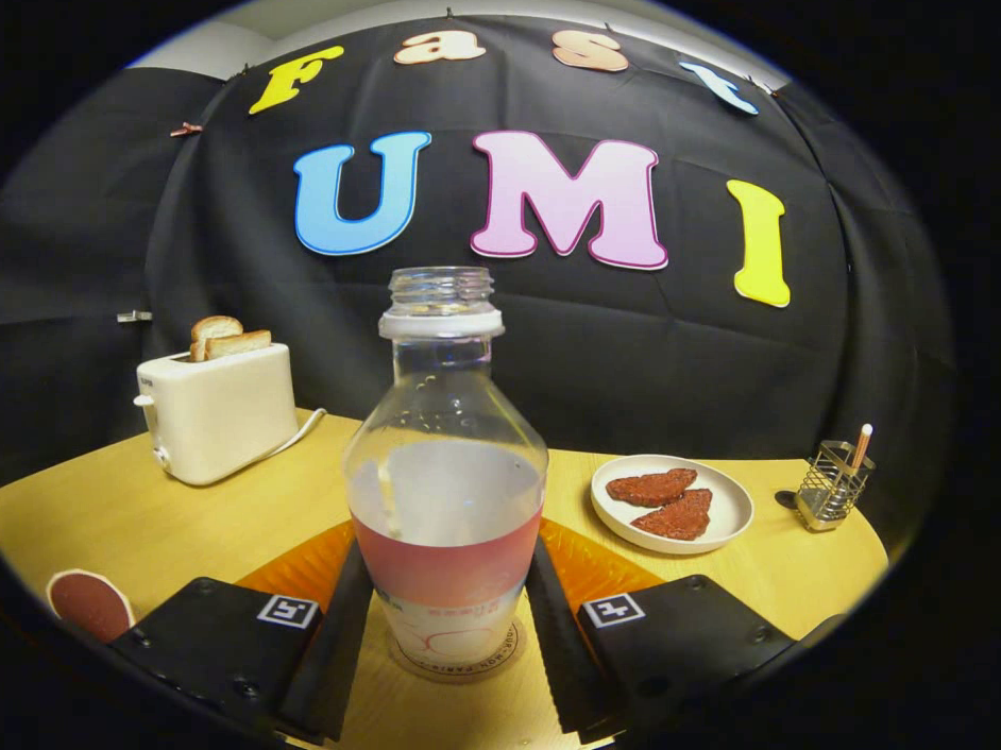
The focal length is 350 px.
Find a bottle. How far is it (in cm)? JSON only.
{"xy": [443, 459], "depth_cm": 8.4}
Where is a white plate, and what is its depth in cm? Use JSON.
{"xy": [731, 504], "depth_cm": 26.9}
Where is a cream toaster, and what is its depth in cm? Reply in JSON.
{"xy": [217, 403], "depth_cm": 36.7}
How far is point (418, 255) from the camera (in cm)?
60.6
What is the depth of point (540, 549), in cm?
11.2
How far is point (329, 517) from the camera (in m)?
0.30
